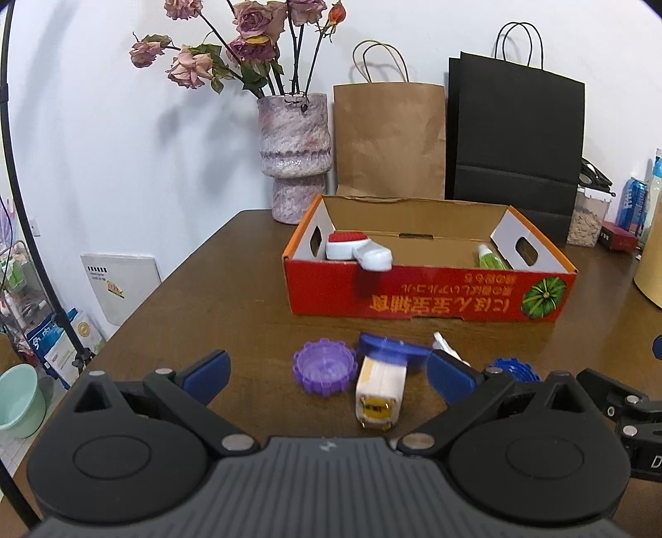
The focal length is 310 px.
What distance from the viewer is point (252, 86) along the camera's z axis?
0.432m

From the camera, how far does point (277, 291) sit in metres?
0.378

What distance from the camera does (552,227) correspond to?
45.8 centimetres

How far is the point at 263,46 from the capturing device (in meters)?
0.338

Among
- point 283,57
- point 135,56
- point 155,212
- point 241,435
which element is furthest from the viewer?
point 155,212

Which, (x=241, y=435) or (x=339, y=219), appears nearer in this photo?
(x=241, y=435)

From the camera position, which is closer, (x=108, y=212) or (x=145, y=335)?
(x=145, y=335)

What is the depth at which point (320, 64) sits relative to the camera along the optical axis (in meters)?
0.496

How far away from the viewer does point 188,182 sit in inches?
26.65

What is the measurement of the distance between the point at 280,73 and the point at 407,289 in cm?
37.5

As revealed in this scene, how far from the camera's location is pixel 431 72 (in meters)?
0.468

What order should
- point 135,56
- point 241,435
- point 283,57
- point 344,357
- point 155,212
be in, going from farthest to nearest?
point 155,212 → point 283,57 → point 135,56 → point 344,357 → point 241,435

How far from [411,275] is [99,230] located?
1001 millimetres

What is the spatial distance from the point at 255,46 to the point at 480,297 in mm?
432

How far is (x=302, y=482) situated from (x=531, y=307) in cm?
33.3

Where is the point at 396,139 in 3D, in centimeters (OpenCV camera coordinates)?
(11.6, -23.7, 49.2)

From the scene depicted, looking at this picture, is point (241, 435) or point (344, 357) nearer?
point (241, 435)

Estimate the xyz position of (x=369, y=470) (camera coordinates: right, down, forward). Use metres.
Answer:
(0.008, 0.037, 0.051)

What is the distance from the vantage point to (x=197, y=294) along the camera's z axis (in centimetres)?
37.7

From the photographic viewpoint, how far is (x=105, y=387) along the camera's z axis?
71mm

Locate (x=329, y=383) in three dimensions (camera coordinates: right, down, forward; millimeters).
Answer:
(0, 84, 231)

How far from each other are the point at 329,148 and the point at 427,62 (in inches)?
10.31

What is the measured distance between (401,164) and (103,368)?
534mm
